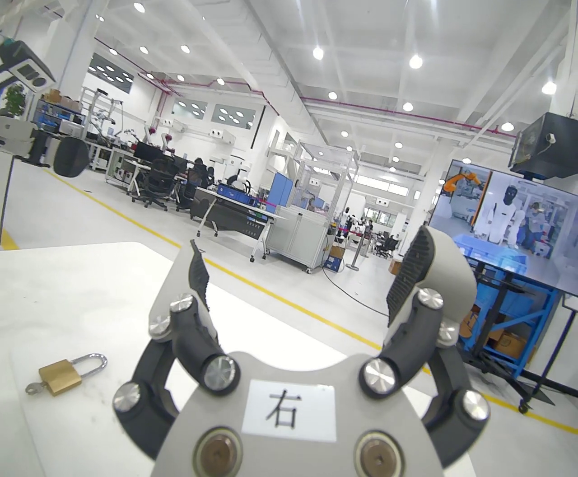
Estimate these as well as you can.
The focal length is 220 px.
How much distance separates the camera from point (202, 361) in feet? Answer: 0.2
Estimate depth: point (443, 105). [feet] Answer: 12.8
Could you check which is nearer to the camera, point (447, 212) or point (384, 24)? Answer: point (447, 212)
